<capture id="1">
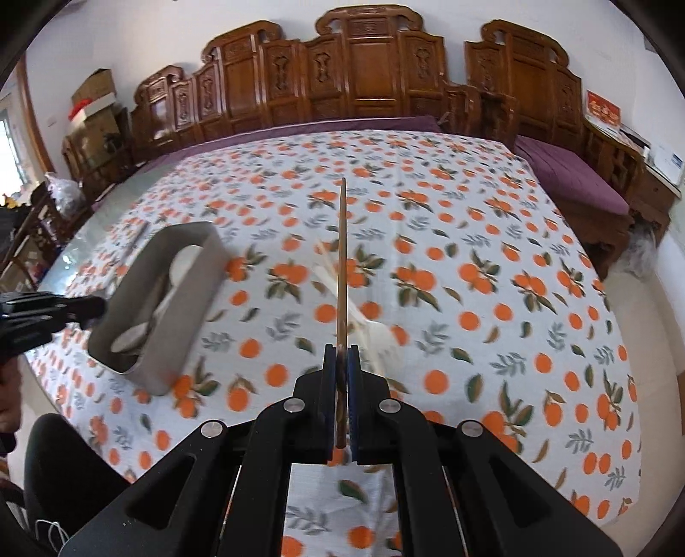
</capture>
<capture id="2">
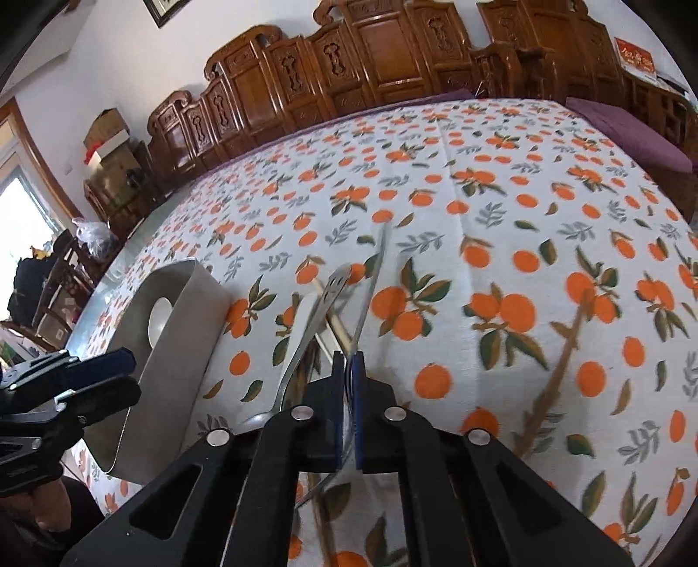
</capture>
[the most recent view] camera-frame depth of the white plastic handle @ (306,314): 18.7 centimetres
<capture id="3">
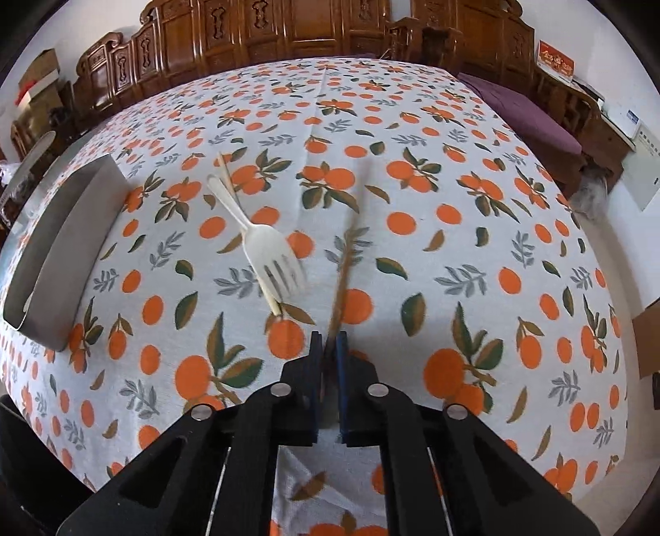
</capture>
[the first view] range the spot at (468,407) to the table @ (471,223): 24.5 centimetres
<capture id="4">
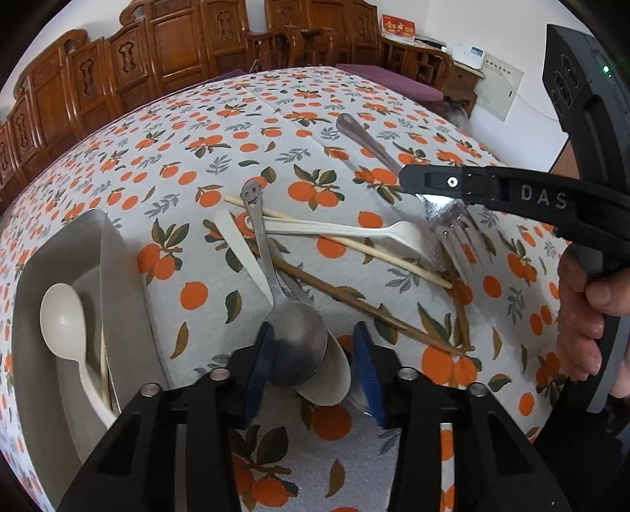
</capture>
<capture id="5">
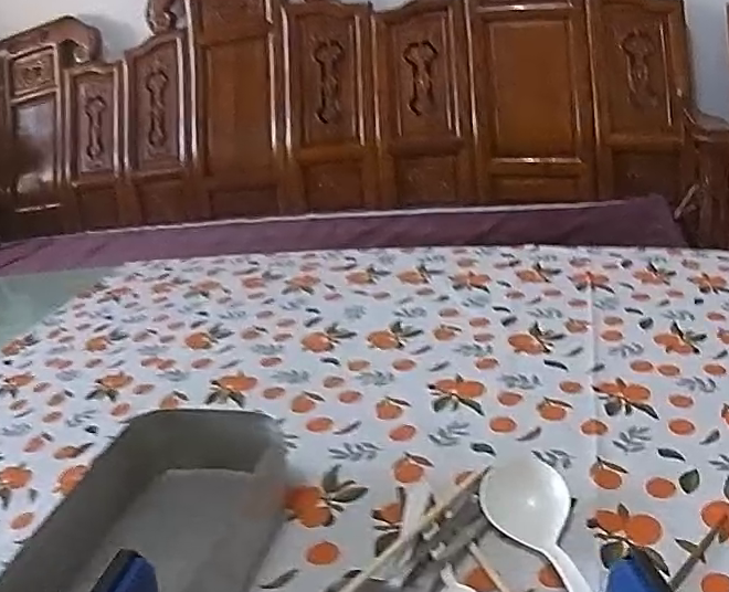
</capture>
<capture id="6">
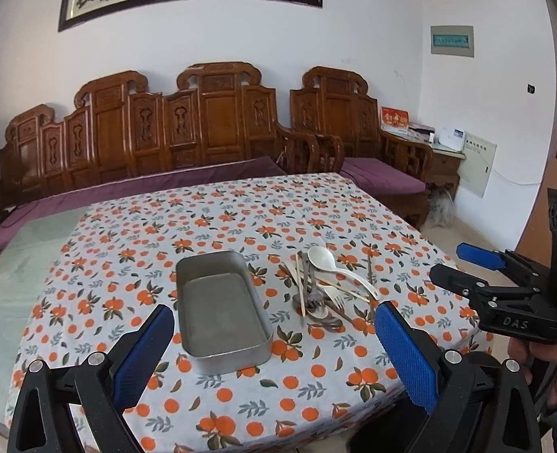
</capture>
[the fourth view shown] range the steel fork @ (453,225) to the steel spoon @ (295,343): 11.2 centimetres
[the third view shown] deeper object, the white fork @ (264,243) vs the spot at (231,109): The spot at (231,109)
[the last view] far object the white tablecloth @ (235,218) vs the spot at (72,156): The spot at (72,156)
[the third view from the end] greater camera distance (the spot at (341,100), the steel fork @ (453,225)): The spot at (341,100)
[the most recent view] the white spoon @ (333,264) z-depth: 49.6 centimetres
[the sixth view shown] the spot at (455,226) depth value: 168.5 centimetres
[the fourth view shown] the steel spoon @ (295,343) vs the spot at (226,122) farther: The spot at (226,122)
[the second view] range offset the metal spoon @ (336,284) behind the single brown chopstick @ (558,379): 9.5 centimetres
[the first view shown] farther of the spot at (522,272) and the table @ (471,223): The table @ (471,223)
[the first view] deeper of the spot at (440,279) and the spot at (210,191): The spot at (210,191)
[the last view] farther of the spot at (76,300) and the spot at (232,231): The spot at (232,231)
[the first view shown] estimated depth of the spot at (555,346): 19.5 centimetres
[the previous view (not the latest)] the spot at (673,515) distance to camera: 38.6 centimetres
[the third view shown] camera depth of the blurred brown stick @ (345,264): 15.5 centimetres
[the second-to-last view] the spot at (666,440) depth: 45.9 centimetres
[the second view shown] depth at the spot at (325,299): 19.6 centimetres
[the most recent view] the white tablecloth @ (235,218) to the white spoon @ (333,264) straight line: 30.3 centimetres
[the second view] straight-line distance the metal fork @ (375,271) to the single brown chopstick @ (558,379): 14.9 centimetres
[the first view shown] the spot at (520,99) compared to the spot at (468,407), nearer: The spot at (468,407)
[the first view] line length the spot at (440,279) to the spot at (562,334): 15.3 centimetres
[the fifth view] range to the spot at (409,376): 59.7 centimetres
